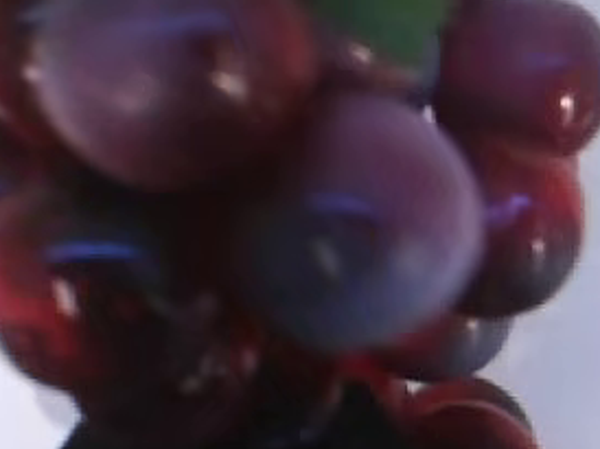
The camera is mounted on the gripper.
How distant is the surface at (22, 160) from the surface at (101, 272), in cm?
1.2 cm
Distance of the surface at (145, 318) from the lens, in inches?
3.1 in
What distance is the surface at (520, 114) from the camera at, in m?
0.099 m
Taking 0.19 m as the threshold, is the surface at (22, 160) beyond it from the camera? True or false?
False
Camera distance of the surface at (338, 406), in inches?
4.2 in
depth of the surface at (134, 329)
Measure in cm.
7.9 cm
